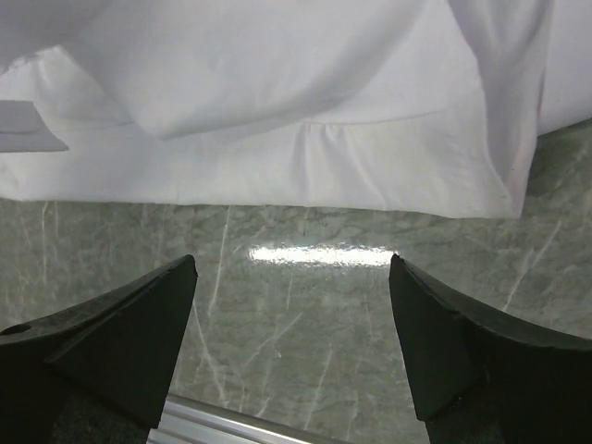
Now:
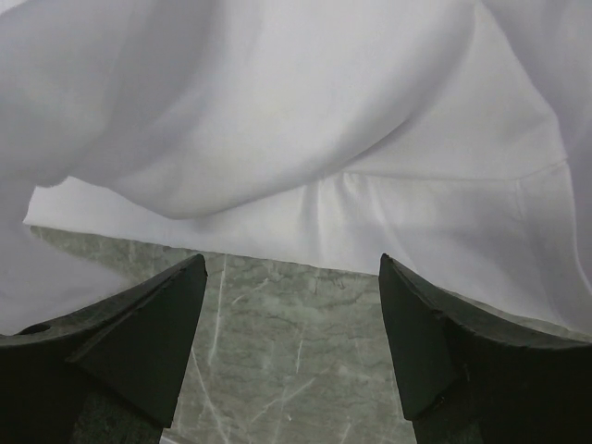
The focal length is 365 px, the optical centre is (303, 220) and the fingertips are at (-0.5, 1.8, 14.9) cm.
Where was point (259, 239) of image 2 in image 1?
[259, 189]
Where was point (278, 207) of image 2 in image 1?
[274, 158]
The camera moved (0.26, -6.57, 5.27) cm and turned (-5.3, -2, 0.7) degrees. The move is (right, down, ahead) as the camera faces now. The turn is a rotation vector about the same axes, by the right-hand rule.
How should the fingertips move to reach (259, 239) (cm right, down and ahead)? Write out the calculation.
Match in image 1: (259, 189)
Lens distortion: small
Without the rotation = (259, 189) rotated by (5.3, 2, -0.7) degrees = (271, 155)
Parallax in y = 155 - 239 = -84 px
Pixels from centre = 155 - 220 = -65 px
Depth = (focal length * move down - pixels from centre * move ahead) / parallax = (365 * (-6.57) - (-65) * 5.27) / (-84) = (-2398.05 - (-342.55)) / (-84) = -2055.5 / (-84) = 24.5 cm
Right of the camera = (x - centre x) * depth / focal length = (259 - 303) * 24.5 / 365 = -3.0 cm
Down from the camera = (y - centre y) * depth / focal length = (239 - 220) * 24.5 / 365 = 1.3 cm
Offset = (right, down, depth) - fingertips = (-3.0, 1.3, 24.5) - (-0.5, 1.8, 14.9) = (-2.5, -0.5, 9.6) cm
Between the fingers? no
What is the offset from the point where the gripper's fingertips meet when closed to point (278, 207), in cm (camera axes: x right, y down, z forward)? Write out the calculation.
Match in image 1: (274, 158)
Lens distortion: small
Without the rotation = (274, 158) rotated by (5.3, 2, -0.7) degrees = (285, 123)
Parallax in y = 123 - 207 = -84 px
Pixels from centre = 123 - 220 = -97 px
Depth = (focal length * move down - pixels from centre * move ahead) / parallax = (365 * (-6.57) - (-97) * 5.27) / (-84) = (-2398.05 - (-511.19)) / (-84) = -1886.86 / (-84) = 22.5 cm
Right of the camera = (x - centre x) * depth / focal length = (278 - 303) * 22.5 / 365 = -1.5 cm
Down from the camera = (y - centre y) * depth / focal length = (207 - 220) * 22.5 / 365 = -0.8 cm
Offset = (right, down, depth) - fingertips = (-1.5, -0.8, 22.5) - (-0.5, 1.8, 14.9) = (-1.0, -2.6, 7.6) cm
Between the fingers? no
